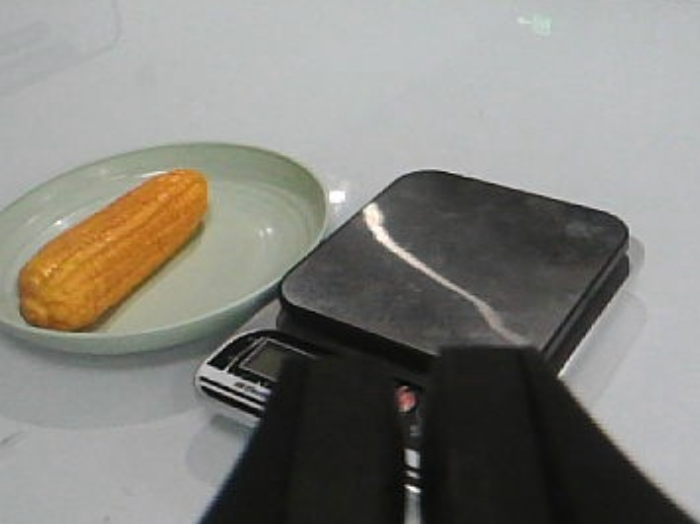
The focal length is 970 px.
Moving the plate at pixel [269, 205] over to the corn requires a horizontal shift in the frame to the left.
Seen from the camera, the offset of the corn at pixel [93, 264] from the scale at pixel [454, 259] is 7 inches left, 0 inches down and 1 inch forward.
